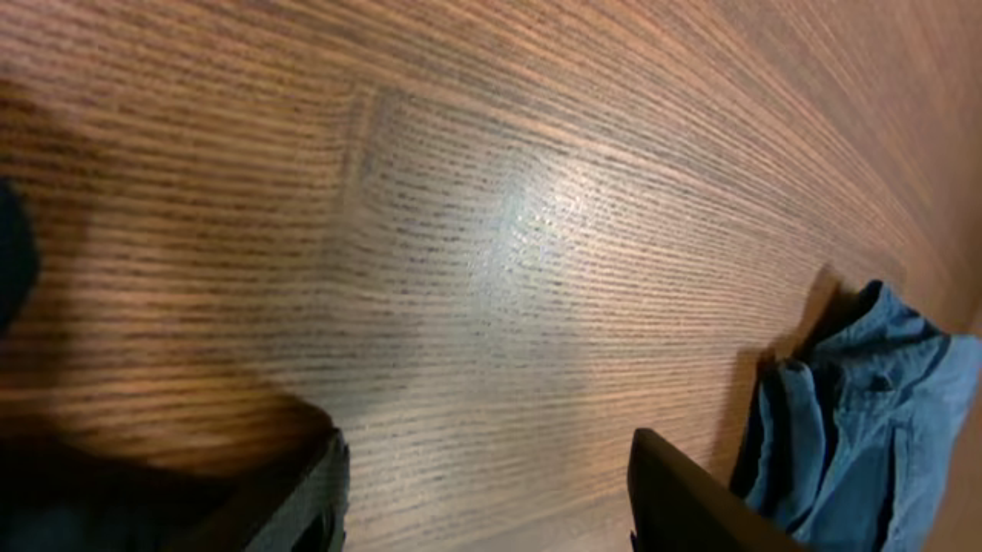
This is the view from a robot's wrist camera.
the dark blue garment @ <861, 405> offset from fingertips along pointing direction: 115mm.
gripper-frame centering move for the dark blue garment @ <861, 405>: Right 178mm / down 88mm.
